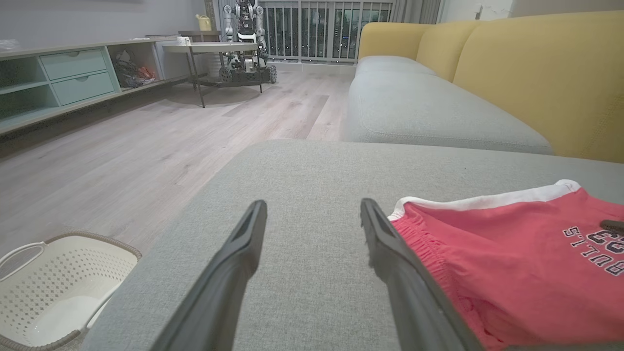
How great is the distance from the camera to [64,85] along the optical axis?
144.8 cm

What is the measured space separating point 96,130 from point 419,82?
2.04 meters

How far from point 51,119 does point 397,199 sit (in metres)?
2.48

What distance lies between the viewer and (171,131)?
61.68 inches

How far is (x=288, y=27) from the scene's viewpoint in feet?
12.74

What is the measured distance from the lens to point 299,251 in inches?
9.78

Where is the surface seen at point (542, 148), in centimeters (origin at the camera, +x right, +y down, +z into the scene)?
(63.8, -5.4, 63.0)

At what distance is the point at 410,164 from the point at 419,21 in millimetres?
3789

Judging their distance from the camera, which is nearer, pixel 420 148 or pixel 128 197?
pixel 420 148

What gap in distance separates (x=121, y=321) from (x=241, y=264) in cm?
22.3

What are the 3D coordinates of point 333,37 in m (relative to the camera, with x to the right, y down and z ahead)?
(0.377, -2.104, 3.802)

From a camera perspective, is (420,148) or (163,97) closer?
(420,148)

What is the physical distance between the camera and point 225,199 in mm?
339

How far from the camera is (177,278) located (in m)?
0.23

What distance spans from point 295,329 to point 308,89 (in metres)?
2.73

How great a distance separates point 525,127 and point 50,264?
1.33m

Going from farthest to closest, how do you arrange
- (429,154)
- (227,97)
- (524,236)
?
(227,97)
(429,154)
(524,236)

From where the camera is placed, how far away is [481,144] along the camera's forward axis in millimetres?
630

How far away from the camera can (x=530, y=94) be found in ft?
2.58

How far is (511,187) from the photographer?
33.1cm

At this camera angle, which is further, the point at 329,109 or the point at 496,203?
the point at 329,109

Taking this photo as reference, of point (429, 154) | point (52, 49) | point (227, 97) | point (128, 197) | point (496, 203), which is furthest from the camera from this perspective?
point (227, 97)

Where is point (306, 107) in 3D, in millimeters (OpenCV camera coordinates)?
(-32, -527, 2080)
